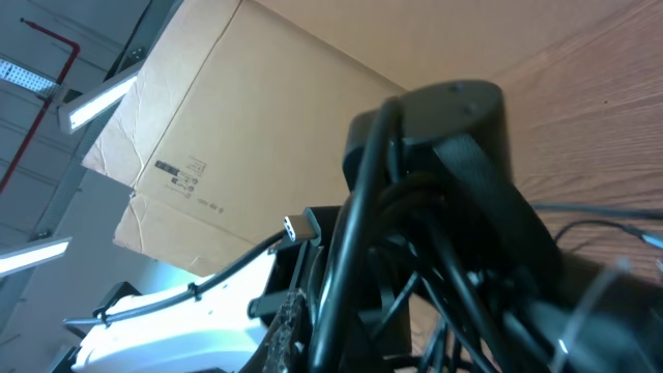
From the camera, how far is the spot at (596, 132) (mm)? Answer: around 410 millimeters
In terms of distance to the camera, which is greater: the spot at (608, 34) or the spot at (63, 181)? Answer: the spot at (63, 181)
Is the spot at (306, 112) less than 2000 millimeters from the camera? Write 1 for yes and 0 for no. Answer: 1
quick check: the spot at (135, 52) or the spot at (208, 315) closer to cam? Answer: the spot at (208, 315)
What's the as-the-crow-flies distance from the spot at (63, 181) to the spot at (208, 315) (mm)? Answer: around 3351 millimeters
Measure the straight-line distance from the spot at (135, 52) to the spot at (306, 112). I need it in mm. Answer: around 2796 millimeters
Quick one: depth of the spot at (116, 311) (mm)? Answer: around 260 millimeters
